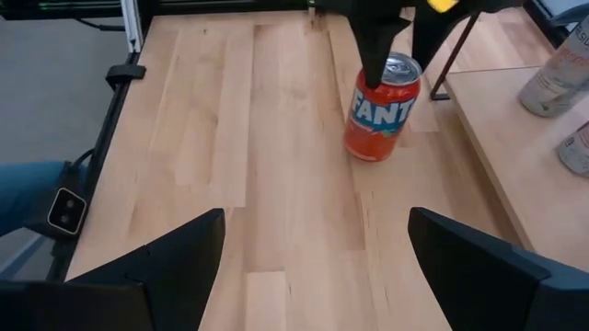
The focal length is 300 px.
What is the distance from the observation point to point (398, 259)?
0.333 metres

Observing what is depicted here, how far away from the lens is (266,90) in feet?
1.545

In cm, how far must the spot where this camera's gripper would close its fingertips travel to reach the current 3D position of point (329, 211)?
25.9

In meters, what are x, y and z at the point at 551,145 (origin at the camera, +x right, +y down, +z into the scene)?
(0.312, -0.026, 0.355)

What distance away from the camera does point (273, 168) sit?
396 millimetres

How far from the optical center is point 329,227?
35.4 cm

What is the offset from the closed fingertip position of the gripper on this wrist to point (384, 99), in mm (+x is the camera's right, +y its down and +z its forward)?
(80, -86, 186)

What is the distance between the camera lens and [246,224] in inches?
14.02

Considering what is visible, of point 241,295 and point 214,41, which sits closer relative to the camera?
point 241,295

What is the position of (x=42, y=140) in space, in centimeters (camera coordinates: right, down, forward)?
(-123.3, -13.3, 145.1)

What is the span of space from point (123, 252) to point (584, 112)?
599mm

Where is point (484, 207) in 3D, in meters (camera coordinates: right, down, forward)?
(0.236, 0.049, 0.364)

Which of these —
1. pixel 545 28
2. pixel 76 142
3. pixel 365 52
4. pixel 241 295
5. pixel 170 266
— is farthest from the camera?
pixel 76 142

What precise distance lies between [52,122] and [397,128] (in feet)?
5.896

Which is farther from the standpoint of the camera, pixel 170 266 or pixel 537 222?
pixel 537 222

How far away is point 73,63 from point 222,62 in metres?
1.757

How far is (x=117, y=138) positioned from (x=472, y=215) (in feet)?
1.592

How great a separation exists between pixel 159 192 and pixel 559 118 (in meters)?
0.520

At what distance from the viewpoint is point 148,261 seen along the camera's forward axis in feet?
0.215

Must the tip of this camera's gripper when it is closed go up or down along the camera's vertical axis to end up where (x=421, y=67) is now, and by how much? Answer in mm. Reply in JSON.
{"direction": "up", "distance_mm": 121}

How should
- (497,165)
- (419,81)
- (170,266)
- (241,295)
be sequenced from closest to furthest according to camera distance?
(170,266) < (419,81) < (241,295) < (497,165)

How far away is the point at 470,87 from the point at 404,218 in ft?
0.685

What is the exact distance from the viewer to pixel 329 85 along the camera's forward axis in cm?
47.6

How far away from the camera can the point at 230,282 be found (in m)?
0.322

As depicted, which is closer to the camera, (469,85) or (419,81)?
(419,81)

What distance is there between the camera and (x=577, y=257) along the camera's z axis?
28.6 cm

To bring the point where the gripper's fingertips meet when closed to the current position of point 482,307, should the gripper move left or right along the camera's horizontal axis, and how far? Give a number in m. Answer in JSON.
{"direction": "right", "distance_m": 0.036}
